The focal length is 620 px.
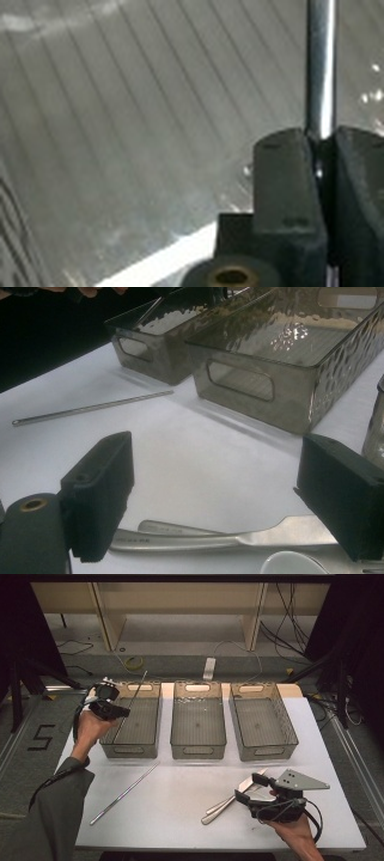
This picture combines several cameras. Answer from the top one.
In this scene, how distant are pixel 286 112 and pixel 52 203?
8.4cm

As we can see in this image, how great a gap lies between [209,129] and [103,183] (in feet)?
0.130

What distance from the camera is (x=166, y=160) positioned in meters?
0.212

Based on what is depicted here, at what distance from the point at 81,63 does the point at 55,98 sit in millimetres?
15

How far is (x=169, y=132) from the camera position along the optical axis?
0.216 meters

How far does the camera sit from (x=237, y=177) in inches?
8.19

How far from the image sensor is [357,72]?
0.713 feet

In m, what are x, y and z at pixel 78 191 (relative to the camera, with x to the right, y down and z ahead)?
(-0.037, 0.016, 0.211)

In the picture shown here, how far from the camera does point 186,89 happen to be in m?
0.221

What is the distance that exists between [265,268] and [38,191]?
5.88 inches

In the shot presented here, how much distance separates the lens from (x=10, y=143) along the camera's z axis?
220 mm

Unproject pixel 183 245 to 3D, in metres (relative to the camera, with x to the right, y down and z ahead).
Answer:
(-0.002, 0.033, 0.201)

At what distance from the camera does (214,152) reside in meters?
0.212

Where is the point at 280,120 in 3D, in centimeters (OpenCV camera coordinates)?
(3.1, -0.8, 21.4)

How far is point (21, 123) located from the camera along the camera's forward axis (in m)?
0.222

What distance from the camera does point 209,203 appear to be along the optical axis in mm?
206
